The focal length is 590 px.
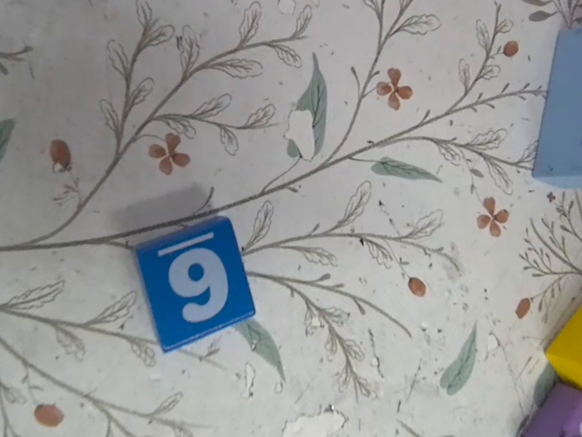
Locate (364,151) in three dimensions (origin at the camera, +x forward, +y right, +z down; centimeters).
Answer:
(21.4, 2.6, -2.4)

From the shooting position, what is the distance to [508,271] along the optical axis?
23.8cm

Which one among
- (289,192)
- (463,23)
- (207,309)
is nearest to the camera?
(207,309)

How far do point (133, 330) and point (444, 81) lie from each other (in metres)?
0.14

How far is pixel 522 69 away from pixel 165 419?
0.18 meters

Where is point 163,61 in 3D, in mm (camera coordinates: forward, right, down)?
(187, -42, -48)

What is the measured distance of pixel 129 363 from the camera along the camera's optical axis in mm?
188

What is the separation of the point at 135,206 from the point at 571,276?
7.07 inches

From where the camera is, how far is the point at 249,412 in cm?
20.2

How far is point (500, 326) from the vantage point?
23.7 cm

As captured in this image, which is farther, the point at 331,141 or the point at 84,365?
the point at 331,141

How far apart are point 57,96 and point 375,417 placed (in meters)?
0.15

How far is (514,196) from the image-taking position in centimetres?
23.8

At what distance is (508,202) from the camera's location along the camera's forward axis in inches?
9.33

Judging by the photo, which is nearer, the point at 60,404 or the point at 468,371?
the point at 60,404

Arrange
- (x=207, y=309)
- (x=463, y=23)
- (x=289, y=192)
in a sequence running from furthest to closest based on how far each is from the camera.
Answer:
(x=463, y=23), (x=289, y=192), (x=207, y=309)

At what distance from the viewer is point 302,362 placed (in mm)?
208

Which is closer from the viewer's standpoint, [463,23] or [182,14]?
[182,14]

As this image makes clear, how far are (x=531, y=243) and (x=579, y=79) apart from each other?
0.06 metres

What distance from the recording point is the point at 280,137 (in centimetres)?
20.2

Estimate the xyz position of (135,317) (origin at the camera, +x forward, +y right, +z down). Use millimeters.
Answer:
(188, -49, 28)

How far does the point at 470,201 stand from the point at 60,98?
15.3 cm

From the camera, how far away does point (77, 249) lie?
181 millimetres
